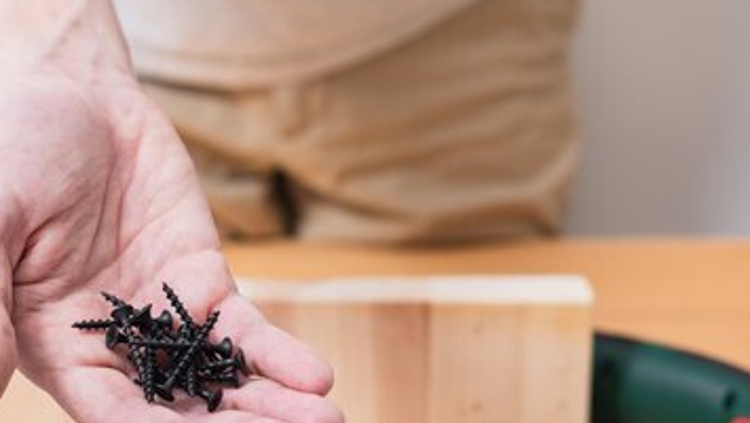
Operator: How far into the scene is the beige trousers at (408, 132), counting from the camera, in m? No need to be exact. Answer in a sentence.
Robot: The z-distance from the camera to the beige trousers at (408, 132) is 1.43 m.
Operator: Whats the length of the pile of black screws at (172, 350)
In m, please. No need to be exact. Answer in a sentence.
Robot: The overall length of the pile of black screws at (172, 350) works out to 0.07 m.
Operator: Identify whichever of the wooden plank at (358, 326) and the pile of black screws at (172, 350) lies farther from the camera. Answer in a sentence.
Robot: For the wooden plank at (358, 326) versus the pile of black screws at (172, 350), the deeper object is the wooden plank.
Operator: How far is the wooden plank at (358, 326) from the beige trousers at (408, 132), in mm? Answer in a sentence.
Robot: The distance of the wooden plank at (358, 326) from the beige trousers at (408, 132) is about 344 mm.
